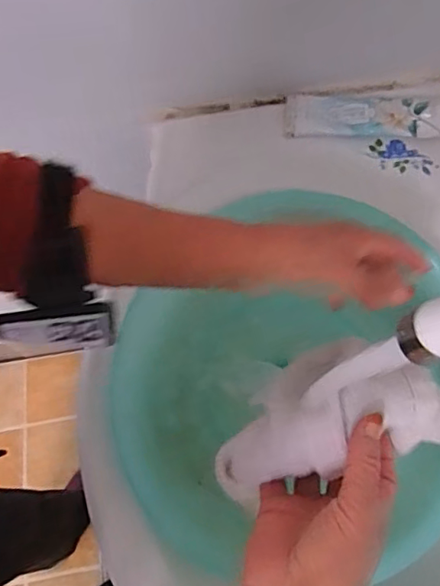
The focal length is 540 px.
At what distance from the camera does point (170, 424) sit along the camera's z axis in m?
0.479

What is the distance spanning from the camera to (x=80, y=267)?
33.6 cm

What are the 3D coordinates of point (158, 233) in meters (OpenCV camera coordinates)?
(-0.037, -0.037, 0.333)

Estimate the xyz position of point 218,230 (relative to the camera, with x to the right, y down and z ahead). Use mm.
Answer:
(-1, -40, 340)

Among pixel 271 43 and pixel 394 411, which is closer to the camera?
pixel 394 411

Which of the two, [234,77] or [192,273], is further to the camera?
[234,77]

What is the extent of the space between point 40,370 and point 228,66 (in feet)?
3.309

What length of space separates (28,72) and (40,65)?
15 millimetres

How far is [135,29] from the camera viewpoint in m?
0.497

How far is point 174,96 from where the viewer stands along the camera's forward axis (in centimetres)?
57.5

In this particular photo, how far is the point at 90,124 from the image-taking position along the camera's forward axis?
23.46 inches

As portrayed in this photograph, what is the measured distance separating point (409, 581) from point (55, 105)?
0.548 meters

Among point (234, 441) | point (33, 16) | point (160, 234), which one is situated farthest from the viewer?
point (33, 16)

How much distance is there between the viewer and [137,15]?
48.2cm

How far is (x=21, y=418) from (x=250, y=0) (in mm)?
1122

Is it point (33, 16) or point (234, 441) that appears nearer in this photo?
point (234, 441)

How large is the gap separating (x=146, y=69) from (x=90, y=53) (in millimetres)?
55

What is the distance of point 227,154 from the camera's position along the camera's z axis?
55.7 centimetres

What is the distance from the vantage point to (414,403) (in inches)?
13.69

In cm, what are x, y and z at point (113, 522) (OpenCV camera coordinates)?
(-8.1, 17.7, 43.6)

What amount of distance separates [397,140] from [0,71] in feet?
1.306

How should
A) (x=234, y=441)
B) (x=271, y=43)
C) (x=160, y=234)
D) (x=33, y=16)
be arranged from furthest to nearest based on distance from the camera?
(x=271, y=43) > (x=33, y=16) > (x=234, y=441) > (x=160, y=234)

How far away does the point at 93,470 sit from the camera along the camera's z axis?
0.440 metres
